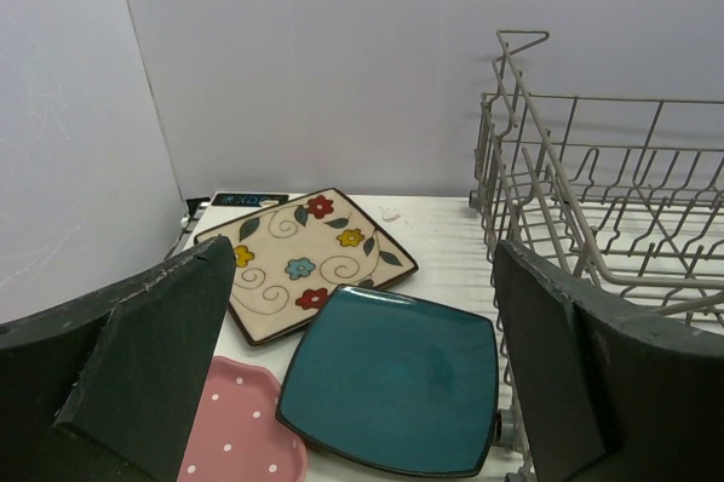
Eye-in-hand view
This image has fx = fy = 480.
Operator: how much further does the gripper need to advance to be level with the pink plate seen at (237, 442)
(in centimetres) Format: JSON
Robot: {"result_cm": 0.7}
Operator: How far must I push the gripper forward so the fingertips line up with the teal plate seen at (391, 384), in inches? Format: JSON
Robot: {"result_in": 2.3}
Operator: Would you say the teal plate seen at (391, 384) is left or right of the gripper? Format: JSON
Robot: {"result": "right"}
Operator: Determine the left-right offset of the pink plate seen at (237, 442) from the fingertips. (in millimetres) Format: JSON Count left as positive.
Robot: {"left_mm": 111}
